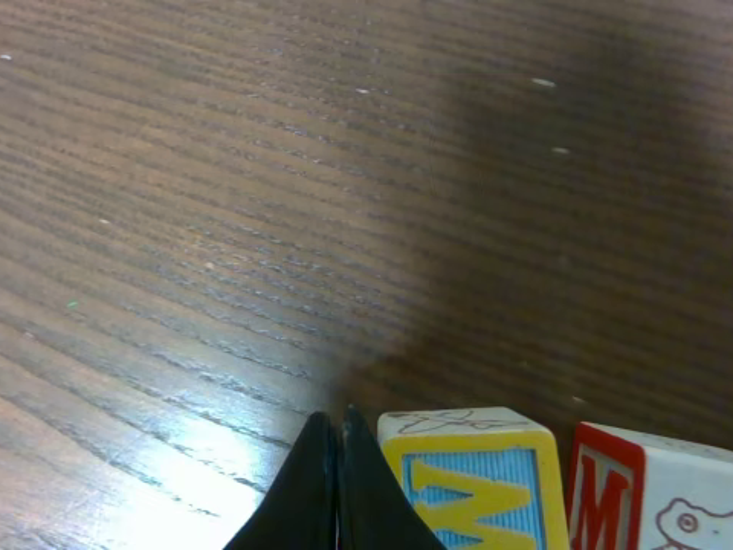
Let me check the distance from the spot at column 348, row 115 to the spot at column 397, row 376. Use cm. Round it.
Best guess: 7 centimeters.
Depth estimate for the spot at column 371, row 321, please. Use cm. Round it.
It's roughly 12 centimeters from the lens.
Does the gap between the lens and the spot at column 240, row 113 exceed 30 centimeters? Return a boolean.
False
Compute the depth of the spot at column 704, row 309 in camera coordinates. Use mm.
Looks like 117 millimeters.
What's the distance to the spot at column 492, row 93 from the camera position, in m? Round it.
Around 0.13 meters.
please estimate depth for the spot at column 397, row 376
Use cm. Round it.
Approximately 12 centimeters.
